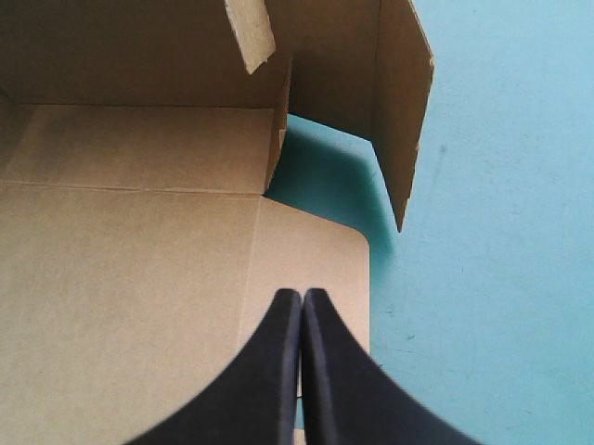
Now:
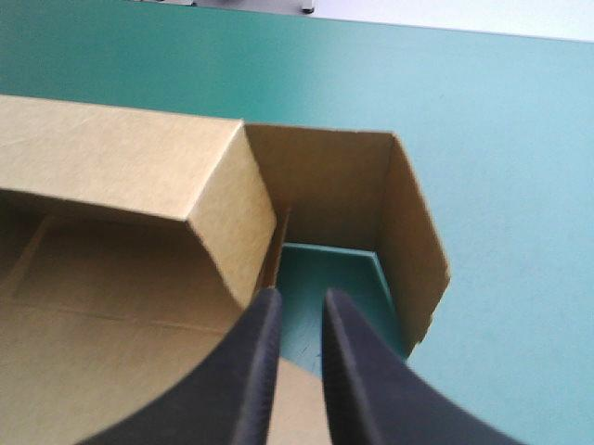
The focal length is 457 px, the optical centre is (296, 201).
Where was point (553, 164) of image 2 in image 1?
[590, 82]
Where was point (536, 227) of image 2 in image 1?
[569, 142]
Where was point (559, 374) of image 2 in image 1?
[582, 281]
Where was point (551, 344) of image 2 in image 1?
[576, 253]
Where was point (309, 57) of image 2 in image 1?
out of view
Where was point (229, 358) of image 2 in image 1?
on the gripper
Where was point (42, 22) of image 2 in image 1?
out of view
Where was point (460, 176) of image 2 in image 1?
[491, 90]
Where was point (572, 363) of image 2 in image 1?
out of view
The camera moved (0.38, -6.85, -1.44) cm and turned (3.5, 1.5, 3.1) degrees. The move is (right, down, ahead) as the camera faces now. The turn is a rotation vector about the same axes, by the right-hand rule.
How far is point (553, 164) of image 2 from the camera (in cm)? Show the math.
In image 1: (590, 82)
Lens distortion: small
Without the rotation = (590, 82) rotated by (-3.5, -1.5, -3.1) degrees = (563, 98)
Disparity in y = 98 - 164 = -66 px
Pixels from centre = 98 - 201 = -103 px
Depth = (focal length * move down - pixels from centre * move ahead) / disparity = (457 * (-6.85) - (-103) * (-1.44)) / (-66) = (-3130.45 - 148.32) / (-66) = -3278.77 / (-66) = 49.7 cm
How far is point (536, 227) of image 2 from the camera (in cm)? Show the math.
In image 1: (569, 142)
Lens distortion: small
Without the rotation = (569, 142) rotated by (-3.5, -1.5, -3.1) degrees = (548, 157)
Disparity in y = 157 - 227 = -70 px
Pixels from centre = 157 - 201 = -44 px
Depth = (focal length * move down - pixels from centre * move ahead) / disparity = (457 * (-6.85) - (-44) * (-1.44)) / (-70) = (-3130.45 - 63.36) / (-70) = -3193.81 / (-70) = 45.6 cm
